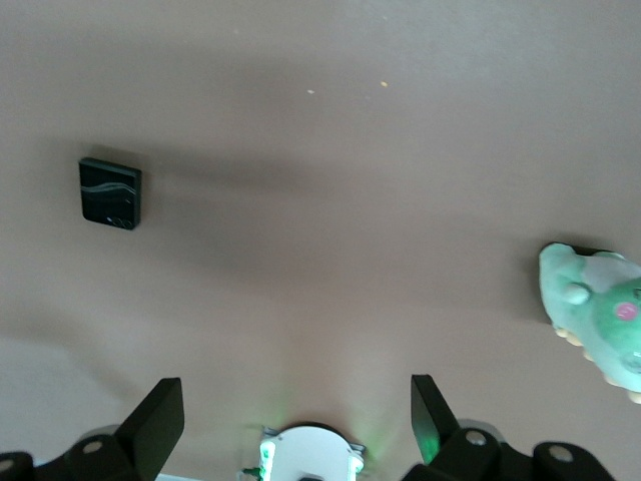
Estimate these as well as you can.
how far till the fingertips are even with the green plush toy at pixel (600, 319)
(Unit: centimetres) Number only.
22.0

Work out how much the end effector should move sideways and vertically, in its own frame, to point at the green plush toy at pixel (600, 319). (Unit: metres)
right: 0.295, down: 0.045

